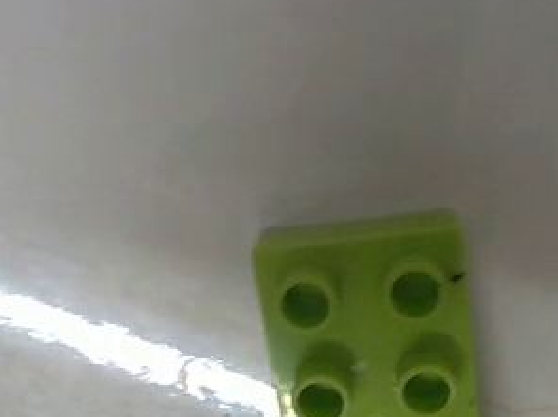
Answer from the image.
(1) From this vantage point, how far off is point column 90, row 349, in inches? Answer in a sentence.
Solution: In this image, the depth of point column 90, row 349 is roughly 5.2 inches.
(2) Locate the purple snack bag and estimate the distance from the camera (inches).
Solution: No purple snack bag in view, so I can't say.
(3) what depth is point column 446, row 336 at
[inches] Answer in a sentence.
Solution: The estimated depth of point column 446, row 336 from the camera is 4.4 inches.
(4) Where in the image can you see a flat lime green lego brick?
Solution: column 374, row 404
